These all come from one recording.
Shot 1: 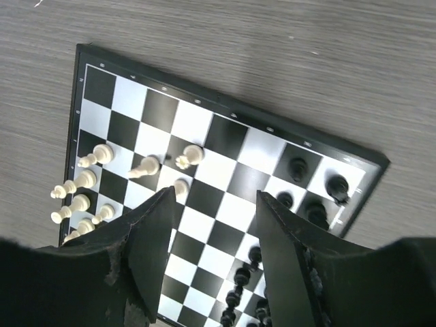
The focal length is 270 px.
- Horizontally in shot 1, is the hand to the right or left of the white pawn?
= right
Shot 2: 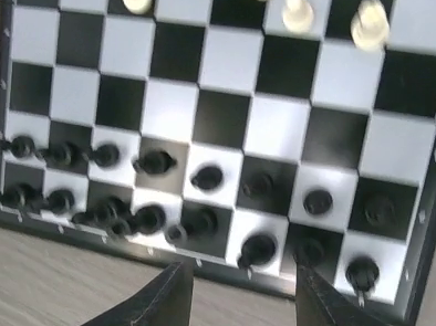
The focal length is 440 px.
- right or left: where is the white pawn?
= right
